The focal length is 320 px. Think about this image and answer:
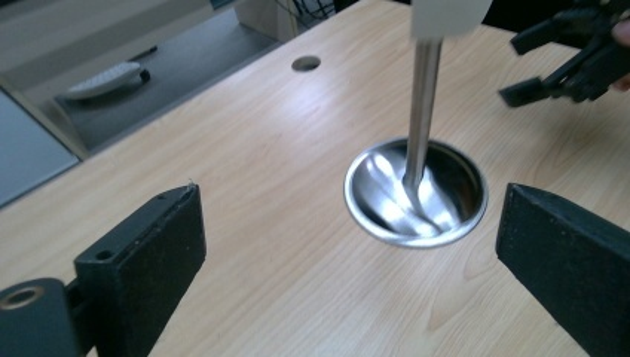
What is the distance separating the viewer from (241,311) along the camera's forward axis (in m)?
0.289

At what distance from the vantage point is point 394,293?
27.7 cm

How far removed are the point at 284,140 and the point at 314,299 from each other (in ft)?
0.694

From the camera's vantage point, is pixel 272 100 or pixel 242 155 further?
pixel 272 100

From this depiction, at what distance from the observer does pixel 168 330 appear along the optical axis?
0.289m

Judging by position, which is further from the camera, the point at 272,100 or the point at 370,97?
the point at 272,100

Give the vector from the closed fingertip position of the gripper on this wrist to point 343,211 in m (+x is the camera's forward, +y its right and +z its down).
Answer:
(0.226, 0.021, 0.029)

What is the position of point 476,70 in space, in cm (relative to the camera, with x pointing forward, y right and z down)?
(44.7, 22.7, -15.0)

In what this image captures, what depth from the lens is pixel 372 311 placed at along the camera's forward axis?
10.66 inches

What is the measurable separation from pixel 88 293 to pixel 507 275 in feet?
0.990

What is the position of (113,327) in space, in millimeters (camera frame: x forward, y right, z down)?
(60, -38, 28)

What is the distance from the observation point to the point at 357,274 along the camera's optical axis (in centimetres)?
29.3

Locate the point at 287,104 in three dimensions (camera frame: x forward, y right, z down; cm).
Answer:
(46.9, -3.8, -10.6)

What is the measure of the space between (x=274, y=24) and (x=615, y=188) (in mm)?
1810

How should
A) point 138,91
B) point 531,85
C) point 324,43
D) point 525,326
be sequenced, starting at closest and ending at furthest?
1. point 525,326
2. point 531,85
3. point 324,43
4. point 138,91

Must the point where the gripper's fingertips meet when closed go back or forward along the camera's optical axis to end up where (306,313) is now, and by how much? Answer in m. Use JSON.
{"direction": "forward", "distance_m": 0.166}

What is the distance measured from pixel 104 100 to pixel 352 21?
65.35 inches

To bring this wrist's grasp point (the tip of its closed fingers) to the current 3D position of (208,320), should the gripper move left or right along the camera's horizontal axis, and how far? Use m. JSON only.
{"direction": "left", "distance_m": 0.105}

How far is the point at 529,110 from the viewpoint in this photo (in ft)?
1.256

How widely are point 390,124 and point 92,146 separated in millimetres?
1557

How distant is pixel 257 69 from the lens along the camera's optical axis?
54.5 cm

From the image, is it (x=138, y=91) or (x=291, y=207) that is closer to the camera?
(x=291, y=207)

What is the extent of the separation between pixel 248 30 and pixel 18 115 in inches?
50.37

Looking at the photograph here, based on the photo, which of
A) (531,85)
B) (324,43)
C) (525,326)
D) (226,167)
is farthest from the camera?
(324,43)

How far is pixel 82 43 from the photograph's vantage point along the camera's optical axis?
115.7 cm

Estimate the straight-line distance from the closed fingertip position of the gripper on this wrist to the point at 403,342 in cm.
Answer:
19.6

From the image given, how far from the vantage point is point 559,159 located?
1.093 ft
